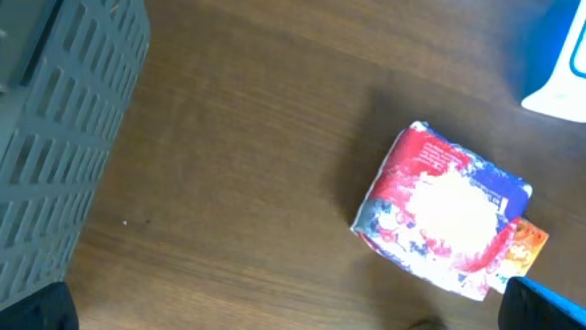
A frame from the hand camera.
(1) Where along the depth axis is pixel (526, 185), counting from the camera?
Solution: Around 414 millimeters
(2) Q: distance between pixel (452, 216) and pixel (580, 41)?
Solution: Around 210 millimeters
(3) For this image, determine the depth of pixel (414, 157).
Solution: Around 402 millimeters
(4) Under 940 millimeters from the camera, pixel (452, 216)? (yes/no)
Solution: Yes
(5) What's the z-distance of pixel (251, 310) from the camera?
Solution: Around 432 millimeters
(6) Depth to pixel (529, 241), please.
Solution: Around 432 millimeters
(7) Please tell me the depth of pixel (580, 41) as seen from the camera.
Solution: Around 407 millimeters
